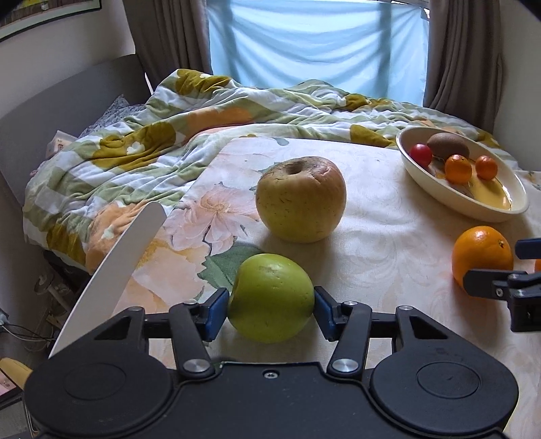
What is the depth value of the flowered quilt at column 149, row 156?
Options: 29.3 inches | 50.7 inches
29.3 inches
Planning a pinch grasp on the green apple at column 271, row 301: how wide is it?
Options: 3.2 inches | 6.3 inches | 1.7 inches
1.7 inches
is the yellow apple at column 301, row 194 thinner than 1 inch across
Options: No | Yes
No
